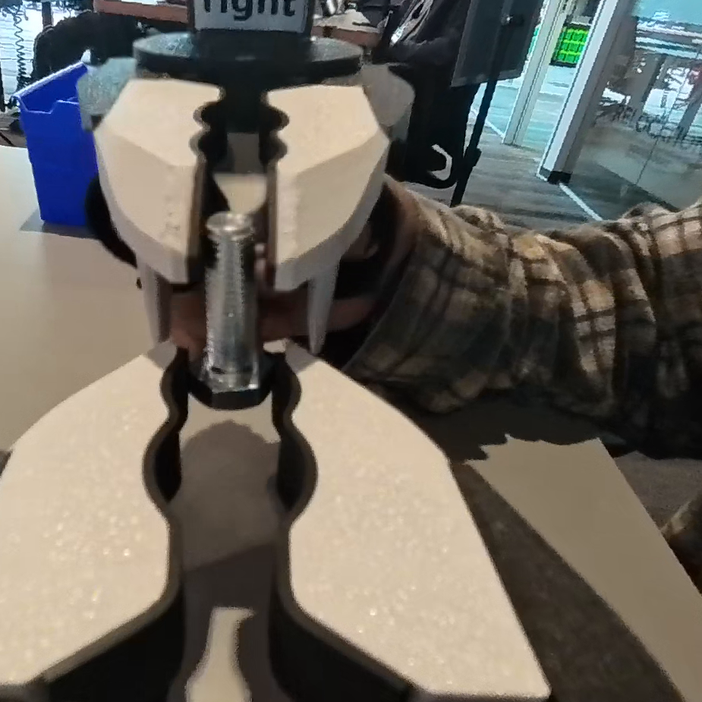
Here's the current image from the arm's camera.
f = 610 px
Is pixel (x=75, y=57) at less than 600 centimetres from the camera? Yep
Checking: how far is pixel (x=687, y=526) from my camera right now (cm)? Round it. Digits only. 35
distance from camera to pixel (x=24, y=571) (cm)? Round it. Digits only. 7
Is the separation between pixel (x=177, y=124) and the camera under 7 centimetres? Nope
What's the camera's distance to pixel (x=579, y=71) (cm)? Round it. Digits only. 428
